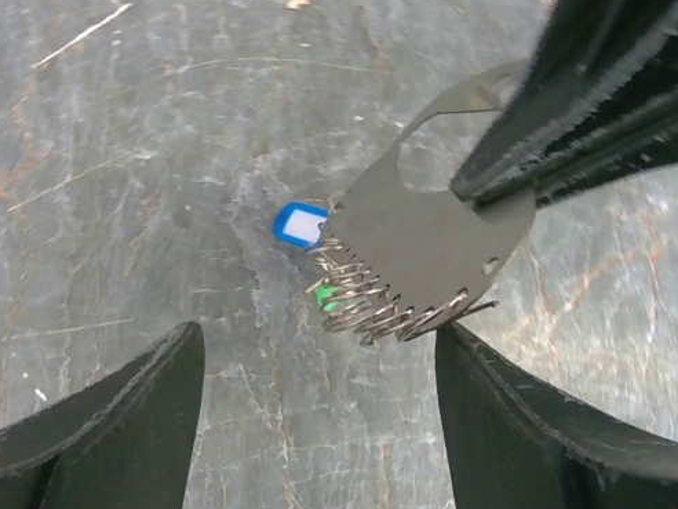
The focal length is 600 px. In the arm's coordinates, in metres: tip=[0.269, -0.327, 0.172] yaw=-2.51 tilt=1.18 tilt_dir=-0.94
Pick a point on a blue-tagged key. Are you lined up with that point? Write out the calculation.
Blue-tagged key: pixel (301, 217)
Going straight down, the gripper lands at: (326, 391)
Offset right in the picture ≈ -0.012 m
Offset up in the picture ≈ 0.085 m
Picture right, in the arm's axes = (cos(yaw), sin(yaw)) = (cos(-2.51), sin(-2.51)) = (-0.807, -0.590)
Picture up, in the arm's axes = (-sin(yaw), cos(yaw)) = (0.590, -0.807)
Move = offset right × picture right + offset up × picture up = -0.012 × (-0.807, -0.590) + 0.085 × (0.590, -0.807) = (0.060, -0.062) m
Target = tip + move = (0.269, -0.327) + (0.060, -0.062) = (0.329, -0.389) m
Distance to move = √(0.060² + (-0.062)²) = 0.086 m
Lined up (within 0.02 m)? 0.086 ≥ 0.02, so no
